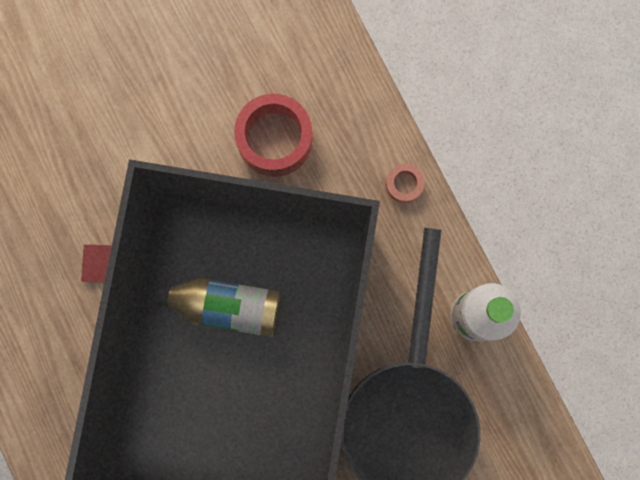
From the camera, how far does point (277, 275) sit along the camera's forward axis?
3.910 feet

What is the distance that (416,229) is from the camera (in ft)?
3.950

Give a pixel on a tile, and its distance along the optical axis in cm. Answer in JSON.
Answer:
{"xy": [95, 262], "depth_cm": 118.6}

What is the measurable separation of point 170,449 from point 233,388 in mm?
114

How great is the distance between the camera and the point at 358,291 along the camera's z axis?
3.354 feet

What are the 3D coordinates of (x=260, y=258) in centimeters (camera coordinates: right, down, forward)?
(-8.0, 2.5, 119.5)

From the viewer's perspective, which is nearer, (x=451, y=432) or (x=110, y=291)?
(x=110, y=291)

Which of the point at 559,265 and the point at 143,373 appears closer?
the point at 143,373

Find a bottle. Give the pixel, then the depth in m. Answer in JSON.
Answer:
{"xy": [223, 305], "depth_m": 1.126}

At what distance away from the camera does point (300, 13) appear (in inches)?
48.94

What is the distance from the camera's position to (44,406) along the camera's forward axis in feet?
3.842

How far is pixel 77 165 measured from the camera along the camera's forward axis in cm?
121.3

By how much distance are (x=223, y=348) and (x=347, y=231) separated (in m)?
0.229

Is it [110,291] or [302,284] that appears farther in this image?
[302,284]

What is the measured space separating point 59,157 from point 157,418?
0.381 m

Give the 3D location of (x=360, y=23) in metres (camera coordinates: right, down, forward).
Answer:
(0.057, -0.304, 1.242)

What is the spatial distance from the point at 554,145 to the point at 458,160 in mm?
241

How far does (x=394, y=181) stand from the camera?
1.212m

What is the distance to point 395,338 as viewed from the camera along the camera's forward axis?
1185 millimetres
